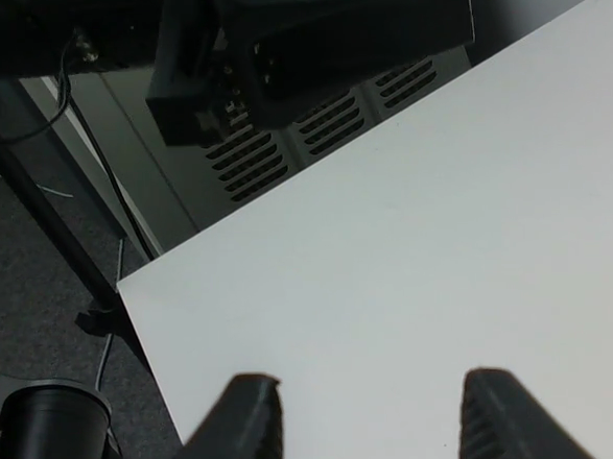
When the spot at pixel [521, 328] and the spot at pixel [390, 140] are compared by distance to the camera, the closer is the spot at pixel [521, 328].
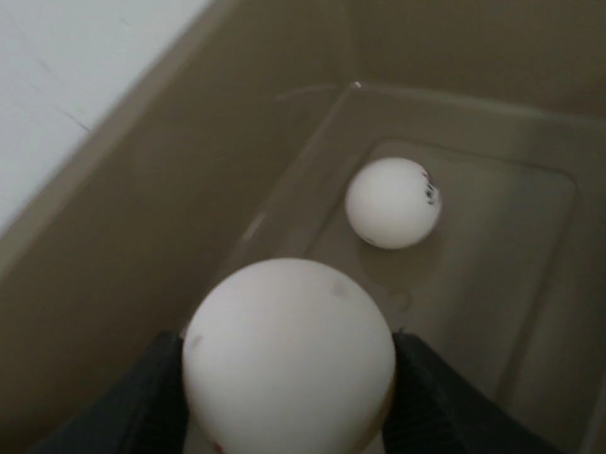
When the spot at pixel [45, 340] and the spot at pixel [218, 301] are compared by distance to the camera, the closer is the spot at pixel [218, 301].
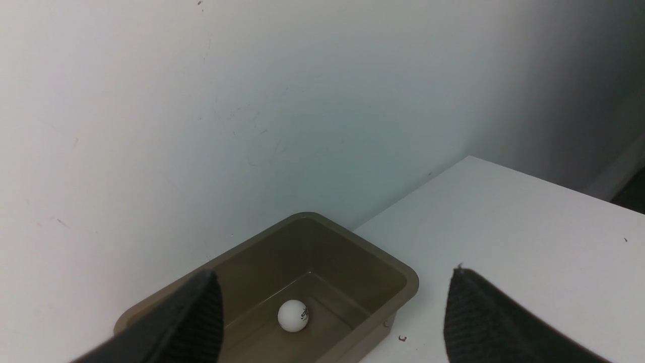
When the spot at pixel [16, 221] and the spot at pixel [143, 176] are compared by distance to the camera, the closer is the spot at pixel [16, 221].
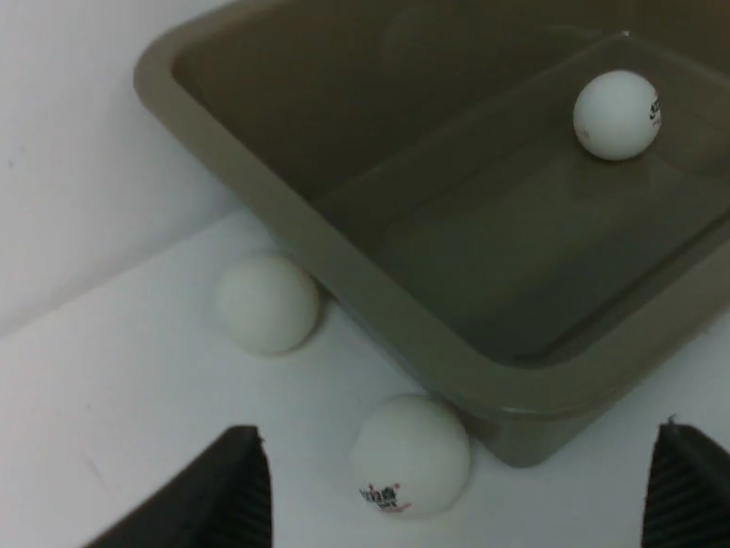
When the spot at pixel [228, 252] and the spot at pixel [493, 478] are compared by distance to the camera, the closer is the spot at pixel [493, 478].
